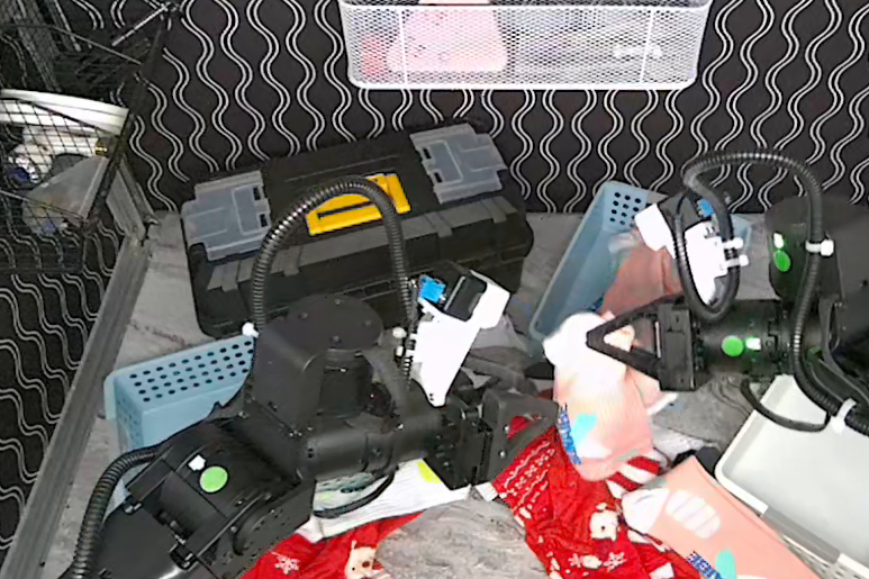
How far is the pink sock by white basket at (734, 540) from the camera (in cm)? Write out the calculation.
Edges: (706, 575), (761, 504)
Real span ≈ 9.6 cm
Apparent span = √((761 - 706)² + (575 - 504)²) = 90 px
Focal length ≈ 840 px
Depth = focal length · real span / apparent span = 840 · 9.6 / 90 = 89.6 cm
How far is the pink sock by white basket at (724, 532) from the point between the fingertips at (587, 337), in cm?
31.5
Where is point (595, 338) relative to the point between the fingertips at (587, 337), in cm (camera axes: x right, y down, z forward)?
0.5, 0.1, -0.9
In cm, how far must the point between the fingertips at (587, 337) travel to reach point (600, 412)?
7.2
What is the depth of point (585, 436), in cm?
74.1
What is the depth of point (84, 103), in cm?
83.1
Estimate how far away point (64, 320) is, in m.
1.085
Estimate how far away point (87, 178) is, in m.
0.816
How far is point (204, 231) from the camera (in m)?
0.975
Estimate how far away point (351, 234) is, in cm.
98.0
